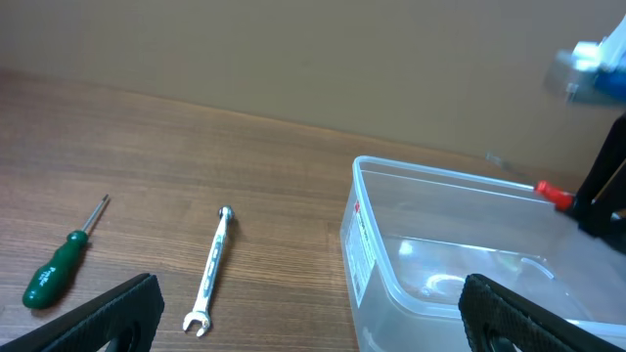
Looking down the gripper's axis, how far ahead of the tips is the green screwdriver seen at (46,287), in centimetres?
10.2 centimetres

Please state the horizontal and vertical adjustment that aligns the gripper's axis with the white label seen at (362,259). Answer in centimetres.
right by 4.0 centimetres / down by 10.1 centimetres

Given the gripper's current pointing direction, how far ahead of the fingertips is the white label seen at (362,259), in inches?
5.2 inches

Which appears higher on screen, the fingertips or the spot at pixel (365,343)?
the fingertips

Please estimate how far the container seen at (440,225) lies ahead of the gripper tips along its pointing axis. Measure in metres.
0.246 metres

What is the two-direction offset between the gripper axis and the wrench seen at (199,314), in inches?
left by 3.5 inches / down by 5.2 inches

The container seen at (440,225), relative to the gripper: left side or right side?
right

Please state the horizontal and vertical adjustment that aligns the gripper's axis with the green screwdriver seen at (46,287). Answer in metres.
left by 0.199 metres / down by 0.105 metres

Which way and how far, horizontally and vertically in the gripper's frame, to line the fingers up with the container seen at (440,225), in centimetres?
right by 15.2 centimetres / down by 14.8 centimetres

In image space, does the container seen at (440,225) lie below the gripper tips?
no

